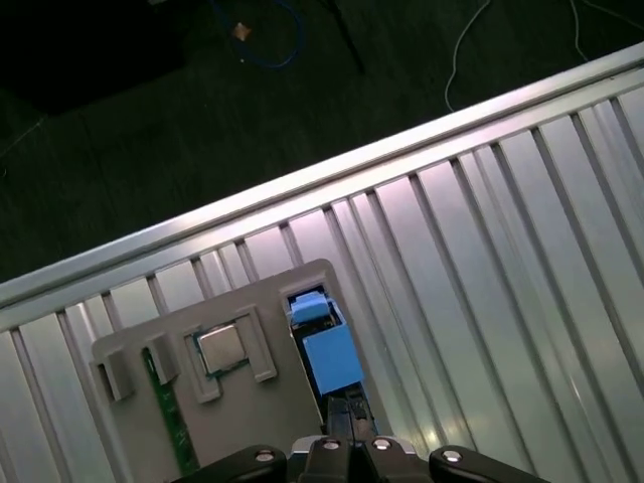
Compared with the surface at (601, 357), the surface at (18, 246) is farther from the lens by 791 mm.
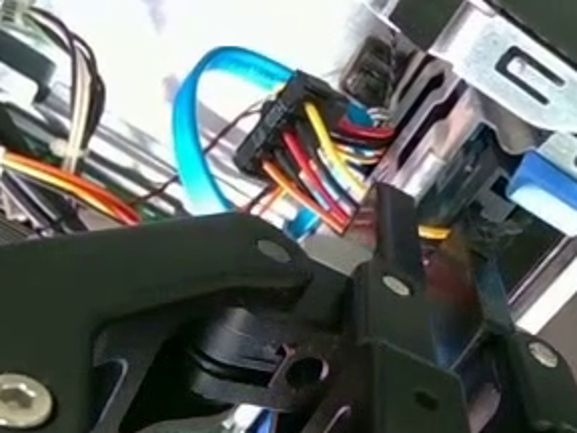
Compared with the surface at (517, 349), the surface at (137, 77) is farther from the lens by 206 mm.
